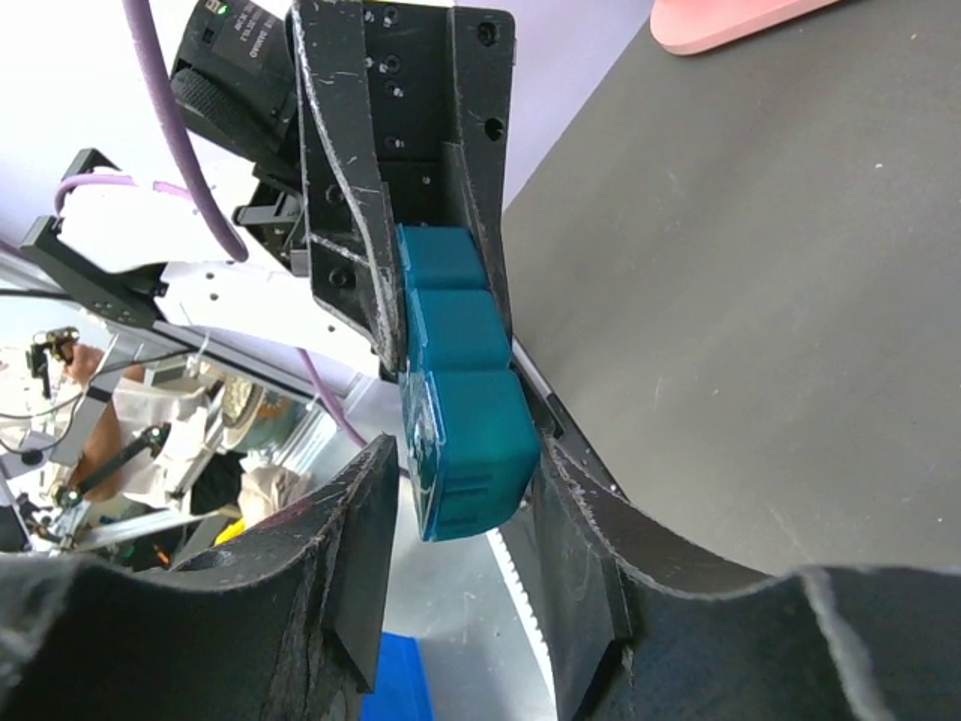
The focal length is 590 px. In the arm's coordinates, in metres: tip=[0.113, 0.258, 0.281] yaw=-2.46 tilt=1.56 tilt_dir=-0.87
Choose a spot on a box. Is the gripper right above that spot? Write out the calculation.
Box: pixel (460, 400)
Spot straight below the gripper: (465, 445)
Error right in the image ≈ 0.015 m
Error up in the image ≈ -0.002 m
Image right, in the arm's axes = (cos(yaw), sin(yaw)) = (cos(-2.46), sin(-2.46)) = (-0.777, -0.630)
Image up, in the arm's axes = (-sin(yaw), cos(yaw)) = (0.630, -0.777)
Move = error right × image right + error up × image up = 0.015 × (-0.777, -0.630) + (-0.002) × (0.630, -0.777) = (-0.013, -0.008) m
Goal = tip + move = (0.113, 0.258) + (-0.013, -0.008) = (0.100, 0.250) m
Distance to move = √((-0.013)² + (-0.008)²) = 0.015 m
Lined up (within 0.02 m)? 0.015 < 0.02, so yes
